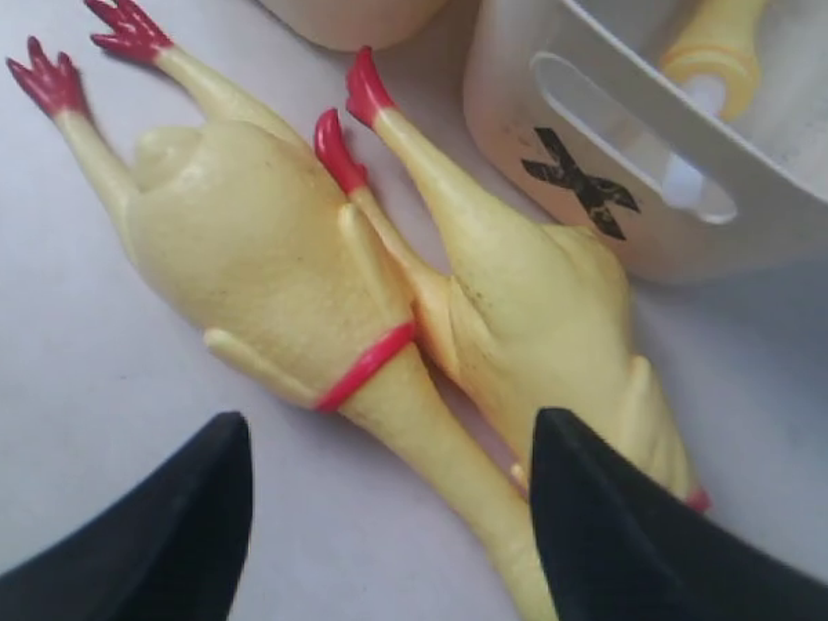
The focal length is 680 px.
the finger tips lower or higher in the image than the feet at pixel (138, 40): lower
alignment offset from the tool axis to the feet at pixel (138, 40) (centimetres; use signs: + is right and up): (-12.2, 6.5)
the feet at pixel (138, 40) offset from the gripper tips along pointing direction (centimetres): 25.5
